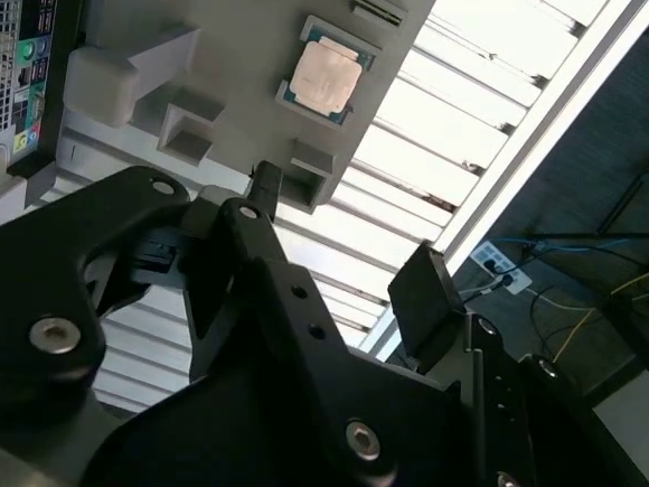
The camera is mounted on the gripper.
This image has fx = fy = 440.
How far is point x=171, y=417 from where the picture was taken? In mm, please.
around 61 millimetres

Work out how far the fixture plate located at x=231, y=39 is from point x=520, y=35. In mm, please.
around 207 millimetres

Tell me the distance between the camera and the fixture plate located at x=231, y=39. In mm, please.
around 316 millimetres

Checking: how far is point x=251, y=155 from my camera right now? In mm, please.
around 361 millimetres

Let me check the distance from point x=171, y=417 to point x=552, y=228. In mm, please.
around 1418 millimetres

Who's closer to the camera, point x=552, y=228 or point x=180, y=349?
point x=180, y=349

